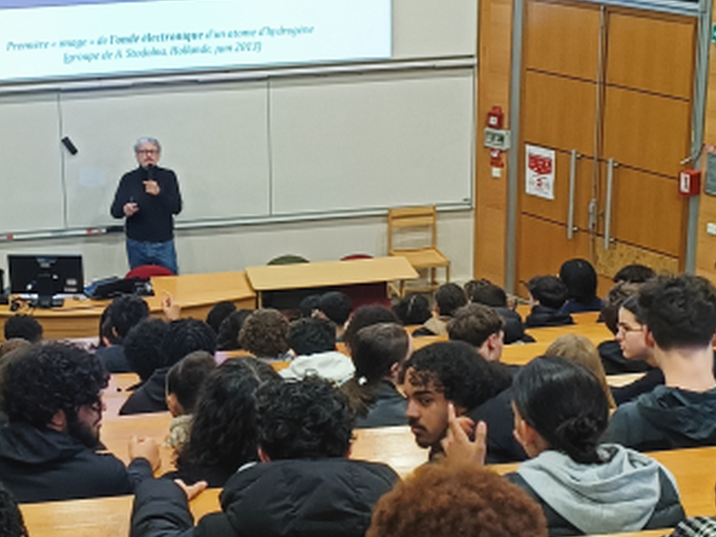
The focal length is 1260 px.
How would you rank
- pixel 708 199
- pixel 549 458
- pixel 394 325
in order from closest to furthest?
pixel 549 458 < pixel 394 325 < pixel 708 199

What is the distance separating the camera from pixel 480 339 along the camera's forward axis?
16.7 feet

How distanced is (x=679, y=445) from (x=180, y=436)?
4.71 ft

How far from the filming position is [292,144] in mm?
9431

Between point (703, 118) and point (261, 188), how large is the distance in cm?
310

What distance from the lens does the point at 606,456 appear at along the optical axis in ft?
10.2

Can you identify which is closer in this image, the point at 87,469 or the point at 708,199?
the point at 87,469

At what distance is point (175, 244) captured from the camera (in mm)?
9345

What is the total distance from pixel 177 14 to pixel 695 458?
634cm

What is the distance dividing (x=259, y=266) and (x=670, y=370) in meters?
5.41

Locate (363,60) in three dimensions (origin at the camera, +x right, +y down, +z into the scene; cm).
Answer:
(4, -155, 942)

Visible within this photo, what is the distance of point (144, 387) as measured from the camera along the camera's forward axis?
5.20 metres

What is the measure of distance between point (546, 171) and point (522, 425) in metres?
6.51

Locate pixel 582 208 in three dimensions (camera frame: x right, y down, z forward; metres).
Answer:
(1.57, -0.44, 9.35)

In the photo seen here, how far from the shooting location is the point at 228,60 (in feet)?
30.1

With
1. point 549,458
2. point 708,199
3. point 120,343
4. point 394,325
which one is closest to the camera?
point 549,458

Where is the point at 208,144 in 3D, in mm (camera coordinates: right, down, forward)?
(-1102, -916, 9257)

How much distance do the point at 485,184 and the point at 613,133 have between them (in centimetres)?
125

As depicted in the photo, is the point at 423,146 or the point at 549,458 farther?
the point at 423,146

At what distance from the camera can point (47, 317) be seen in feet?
26.7

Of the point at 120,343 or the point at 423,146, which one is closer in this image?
the point at 120,343

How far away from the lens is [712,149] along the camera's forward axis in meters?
8.45

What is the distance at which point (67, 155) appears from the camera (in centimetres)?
901
